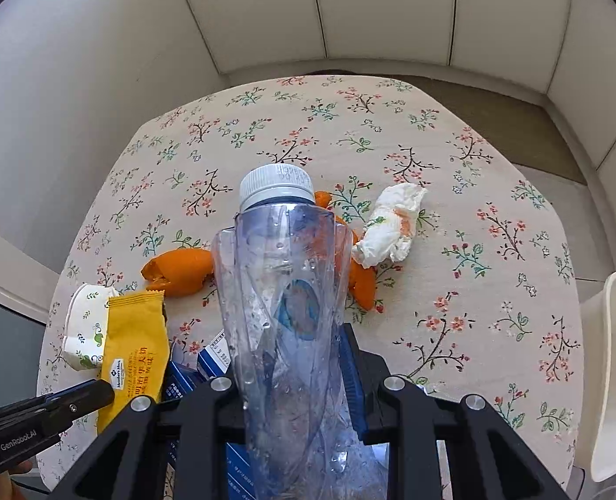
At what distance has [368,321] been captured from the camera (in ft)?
0.601

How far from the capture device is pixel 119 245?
0.860 feet

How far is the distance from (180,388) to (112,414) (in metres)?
0.067

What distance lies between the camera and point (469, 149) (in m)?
0.249

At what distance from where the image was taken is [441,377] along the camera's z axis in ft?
0.509

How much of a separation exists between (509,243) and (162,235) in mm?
333

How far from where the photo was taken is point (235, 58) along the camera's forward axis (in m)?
0.768

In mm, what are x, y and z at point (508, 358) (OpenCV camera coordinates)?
(150, 78, 148)

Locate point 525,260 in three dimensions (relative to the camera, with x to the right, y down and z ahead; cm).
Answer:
(18.9, 0.5, 17.9)

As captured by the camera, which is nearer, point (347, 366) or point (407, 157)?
point (347, 366)

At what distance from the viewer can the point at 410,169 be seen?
9.41 inches

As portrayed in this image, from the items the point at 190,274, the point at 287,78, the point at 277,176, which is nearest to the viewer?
the point at 277,176

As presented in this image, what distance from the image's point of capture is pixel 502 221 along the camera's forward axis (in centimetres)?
20.0

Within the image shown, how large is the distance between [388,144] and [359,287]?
0.162 meters

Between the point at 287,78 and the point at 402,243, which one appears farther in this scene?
the point at 287,78

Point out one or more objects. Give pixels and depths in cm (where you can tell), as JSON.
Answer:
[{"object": "crumpled clear plastic bottle", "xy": [286, 284]}, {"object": "wrapper", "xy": [136, 350], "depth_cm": 15.6}, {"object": "stained tissue", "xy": [389, 227], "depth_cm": 17.5}]

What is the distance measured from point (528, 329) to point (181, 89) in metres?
0.940

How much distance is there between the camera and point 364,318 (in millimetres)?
185
